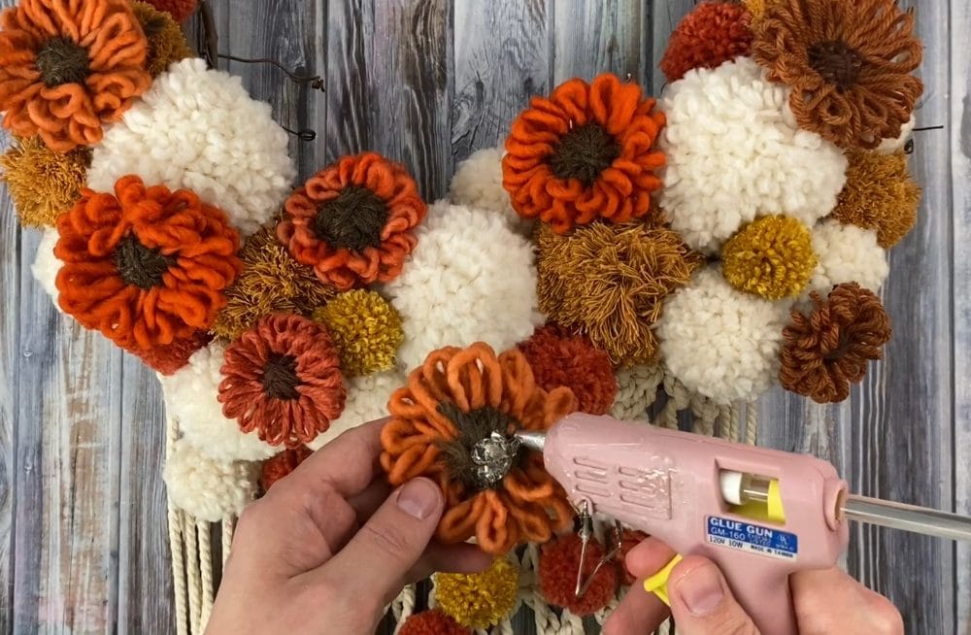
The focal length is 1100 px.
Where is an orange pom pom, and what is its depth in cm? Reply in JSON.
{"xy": [566, 576], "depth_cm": 54.3}
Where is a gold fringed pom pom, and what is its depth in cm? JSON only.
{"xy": [613, 283], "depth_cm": 50.5}
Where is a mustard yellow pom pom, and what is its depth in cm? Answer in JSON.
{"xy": [770, 257], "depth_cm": 49.7}
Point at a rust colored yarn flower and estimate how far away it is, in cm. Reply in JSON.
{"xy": [478, 446], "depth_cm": 45.2}
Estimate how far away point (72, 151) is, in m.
0.501
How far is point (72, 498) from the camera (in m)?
0.608
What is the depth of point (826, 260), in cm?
51.4
